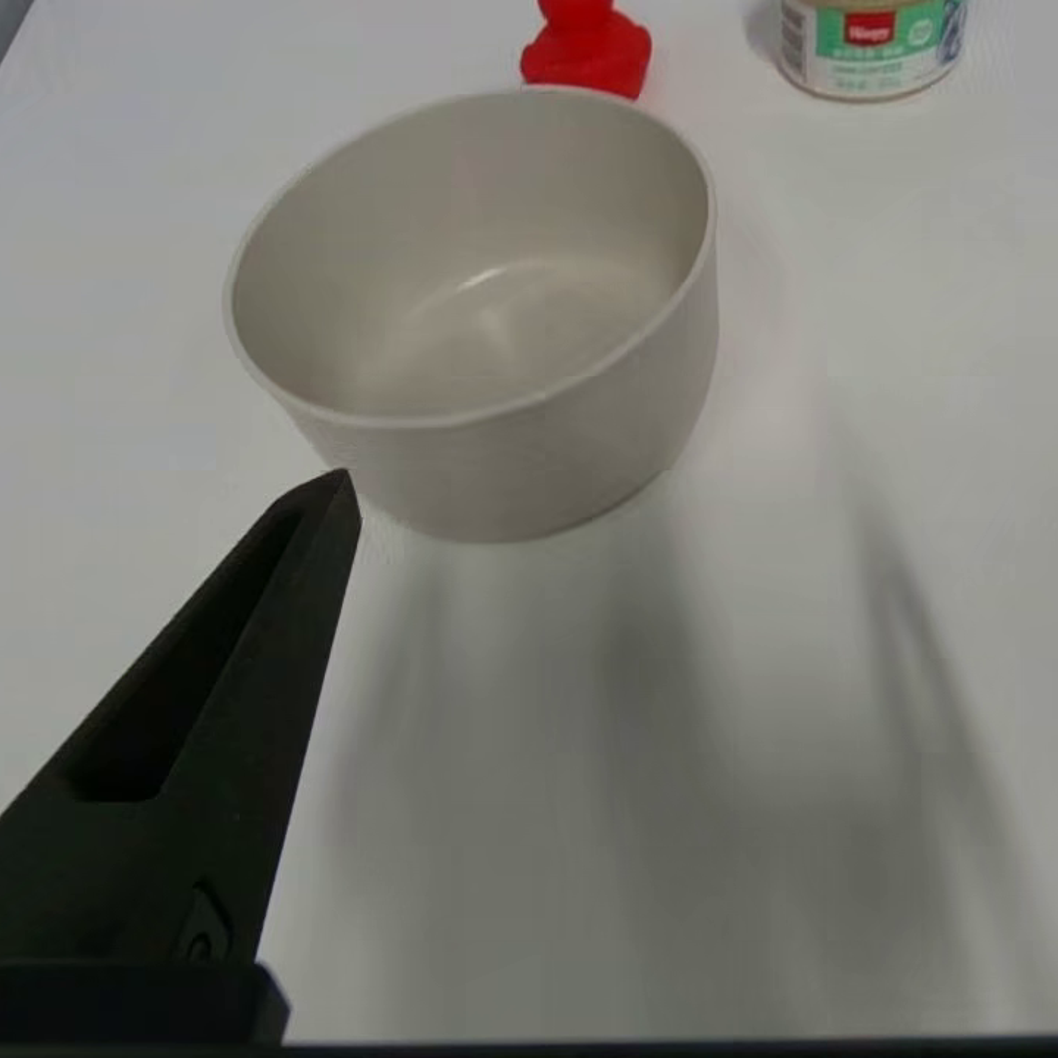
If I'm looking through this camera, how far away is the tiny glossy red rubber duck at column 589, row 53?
About 31.1 cm.
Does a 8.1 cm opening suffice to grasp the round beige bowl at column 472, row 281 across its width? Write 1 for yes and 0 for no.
0
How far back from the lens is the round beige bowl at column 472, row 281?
About 27.6 cm.
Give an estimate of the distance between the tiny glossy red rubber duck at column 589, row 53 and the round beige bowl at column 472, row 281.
About 9.7 cm.
